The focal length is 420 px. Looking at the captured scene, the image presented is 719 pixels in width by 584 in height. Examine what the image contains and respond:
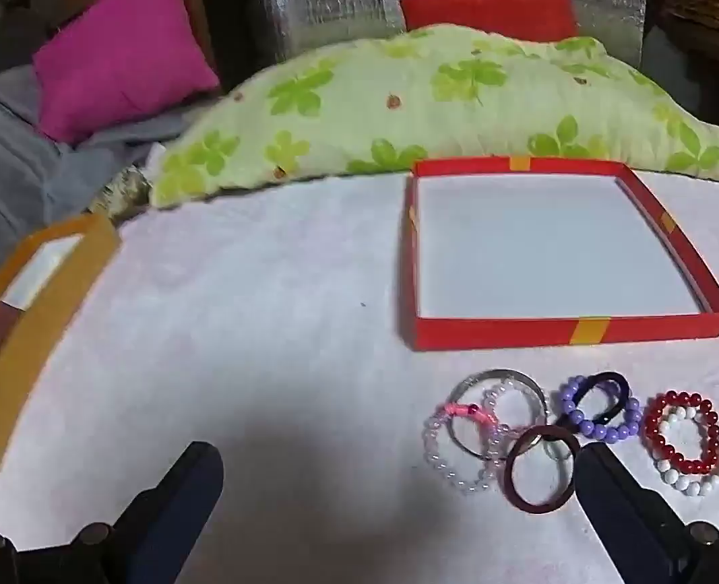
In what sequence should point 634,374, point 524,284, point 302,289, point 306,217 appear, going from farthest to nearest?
1. point 306,217
2. point 302,289
3. point 524,284
4. point 634,374

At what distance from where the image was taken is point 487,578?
0.175 meters

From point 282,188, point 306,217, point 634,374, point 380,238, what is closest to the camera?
point 634,374

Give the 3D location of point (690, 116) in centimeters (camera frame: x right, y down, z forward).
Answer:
(49.9, -28.9, 44.5)

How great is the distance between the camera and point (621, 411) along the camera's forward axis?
22.7cm

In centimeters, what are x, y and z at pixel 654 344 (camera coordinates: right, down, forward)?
(22.8, 3.7, 26.0)

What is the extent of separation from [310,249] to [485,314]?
0.192m

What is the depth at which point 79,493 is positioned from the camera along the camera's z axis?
0.805ft

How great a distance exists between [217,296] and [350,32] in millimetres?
893

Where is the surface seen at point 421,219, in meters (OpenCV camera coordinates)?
(0.063, -0.075, 0.418)

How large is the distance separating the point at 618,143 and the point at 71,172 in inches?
33.49

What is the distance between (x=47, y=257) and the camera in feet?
1.667

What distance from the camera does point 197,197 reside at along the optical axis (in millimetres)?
557

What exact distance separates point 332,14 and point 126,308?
917 millimetres

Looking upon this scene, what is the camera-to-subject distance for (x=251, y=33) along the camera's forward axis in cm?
95.1

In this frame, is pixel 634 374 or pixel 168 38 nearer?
pixel 634 374

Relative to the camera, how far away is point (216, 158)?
0.544 meters

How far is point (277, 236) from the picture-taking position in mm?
447

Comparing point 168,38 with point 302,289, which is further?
point 168,38

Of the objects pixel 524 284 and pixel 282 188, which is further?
pixel 282 188

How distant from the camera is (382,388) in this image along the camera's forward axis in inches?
11.02

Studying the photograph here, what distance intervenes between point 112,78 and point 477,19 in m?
0.803

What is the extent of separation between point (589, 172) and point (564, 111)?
90 millimetres
